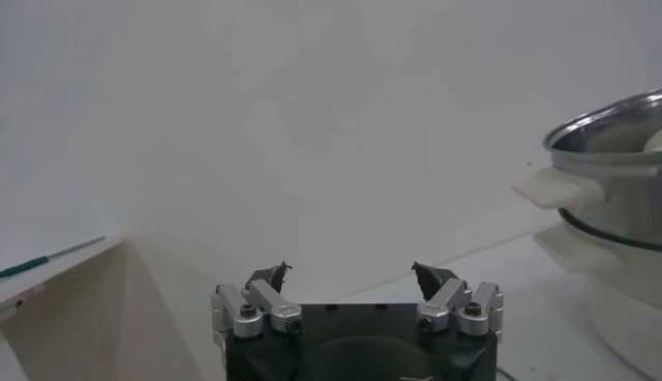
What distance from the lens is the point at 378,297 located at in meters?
0.617

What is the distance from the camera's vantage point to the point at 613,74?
23.10 inches

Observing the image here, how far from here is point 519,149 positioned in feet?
2.018

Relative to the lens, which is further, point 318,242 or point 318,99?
point 318,242

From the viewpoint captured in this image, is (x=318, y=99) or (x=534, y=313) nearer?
(x=534, y=313)

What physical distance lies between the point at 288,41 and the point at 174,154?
280 millimetres

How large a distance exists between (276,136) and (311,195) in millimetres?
123

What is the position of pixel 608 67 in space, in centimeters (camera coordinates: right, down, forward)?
(47.9, -21.5, 58.4)

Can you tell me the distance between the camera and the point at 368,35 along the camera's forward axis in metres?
0.567

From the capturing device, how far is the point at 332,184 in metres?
0.623

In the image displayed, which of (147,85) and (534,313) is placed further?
(147,85)

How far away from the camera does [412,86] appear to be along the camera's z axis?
0.587 metres

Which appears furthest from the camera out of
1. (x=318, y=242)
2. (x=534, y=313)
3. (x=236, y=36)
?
(x=318, y=242)

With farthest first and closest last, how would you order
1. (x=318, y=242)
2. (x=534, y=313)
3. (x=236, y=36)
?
(x=318, y=242) → (x=236, y=36) → (x=534, y=313)

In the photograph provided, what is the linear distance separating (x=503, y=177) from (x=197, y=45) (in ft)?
1.926

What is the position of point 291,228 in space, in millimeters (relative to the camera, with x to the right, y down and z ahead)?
(-78, 68, 641)

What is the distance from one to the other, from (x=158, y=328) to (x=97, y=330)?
12.5 centimetres

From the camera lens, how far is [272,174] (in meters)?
0.617

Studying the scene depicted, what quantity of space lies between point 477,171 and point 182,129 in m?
0.535

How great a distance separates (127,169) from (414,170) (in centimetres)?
51.8

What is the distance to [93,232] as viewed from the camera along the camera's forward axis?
24.95 inches

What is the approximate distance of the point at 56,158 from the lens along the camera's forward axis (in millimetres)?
601

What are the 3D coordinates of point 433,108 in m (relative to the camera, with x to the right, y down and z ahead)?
(0.178, -0.147, 0.596)
